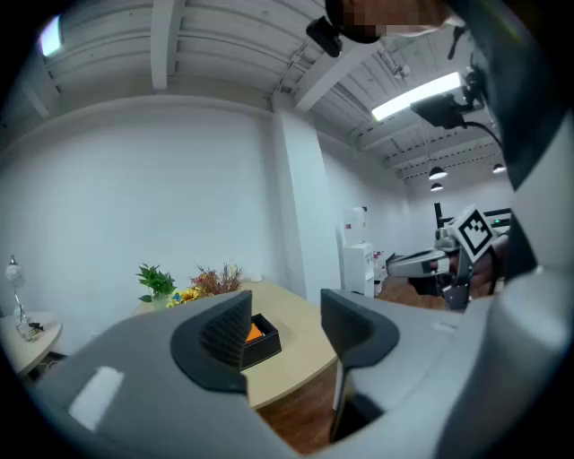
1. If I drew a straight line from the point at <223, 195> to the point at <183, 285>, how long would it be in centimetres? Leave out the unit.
83
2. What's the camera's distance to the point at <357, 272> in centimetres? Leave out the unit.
146
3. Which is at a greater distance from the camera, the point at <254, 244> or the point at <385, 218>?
point at <385, 218>
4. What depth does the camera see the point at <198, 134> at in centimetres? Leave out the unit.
99
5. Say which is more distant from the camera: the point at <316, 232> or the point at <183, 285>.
point at <316, 232>
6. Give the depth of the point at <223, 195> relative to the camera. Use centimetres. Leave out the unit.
111
